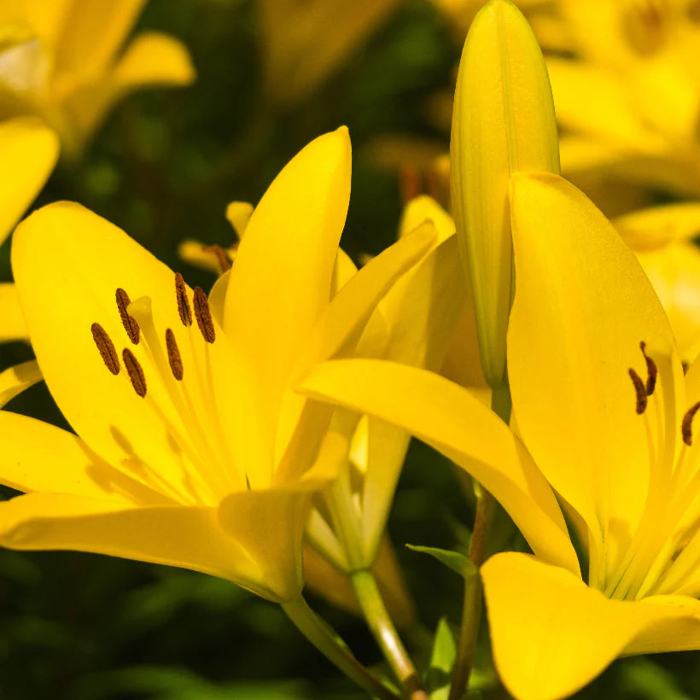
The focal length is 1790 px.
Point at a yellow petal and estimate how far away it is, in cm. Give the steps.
Position in the image: (586, 358)
Endpoints: (556, 177), (617, 551)
Span in pixels = √((617 - 556)² + (551 - 177)²) = 379 px
True span ≈ 8.0 cm
Depth = focal length · true span / span in pixels = 1790 · 8.0 / 379 = 37.8 cm
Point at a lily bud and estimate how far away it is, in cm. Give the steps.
Position in the image: (492, 156)
Endpoints: (490, 383), (506, 2)
Span in pixels = √((506 - 490)² + (383 - 2)²) = 381 px
True span ≈ 7.8 cm
Depth = focal length · true span / span in pixels = 1790 · 7.8 / 381 = 36.6 cm
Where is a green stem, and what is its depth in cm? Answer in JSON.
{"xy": [471, 603], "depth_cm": 36.8}
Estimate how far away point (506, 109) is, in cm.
36.2
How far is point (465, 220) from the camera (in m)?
0.368
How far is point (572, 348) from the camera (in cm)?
37.5
